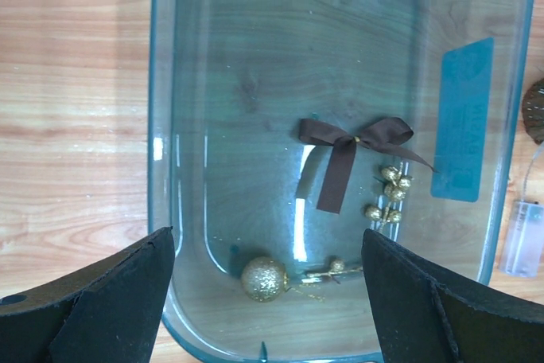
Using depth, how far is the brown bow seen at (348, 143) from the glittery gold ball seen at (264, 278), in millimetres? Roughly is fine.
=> Approx. 130 millimetres
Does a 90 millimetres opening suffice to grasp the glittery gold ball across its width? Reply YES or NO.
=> YES
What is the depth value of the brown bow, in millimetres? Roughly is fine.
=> Approx. 286 millimetres
